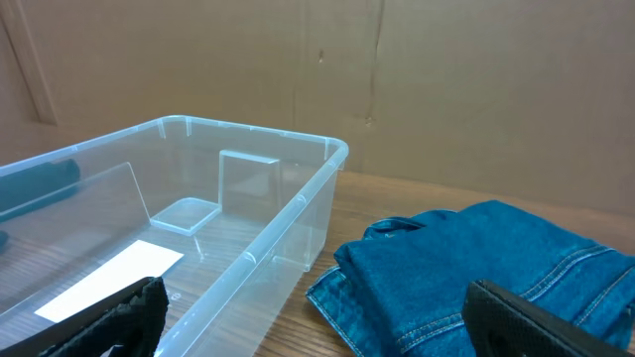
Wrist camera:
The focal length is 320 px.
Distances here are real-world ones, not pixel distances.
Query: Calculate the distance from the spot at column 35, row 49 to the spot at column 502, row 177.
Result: 1.087 metres
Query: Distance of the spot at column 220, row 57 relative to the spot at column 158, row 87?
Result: 0.180 metres
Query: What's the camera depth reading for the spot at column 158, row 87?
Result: 0.720 metres
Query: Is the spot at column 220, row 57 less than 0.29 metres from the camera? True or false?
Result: False
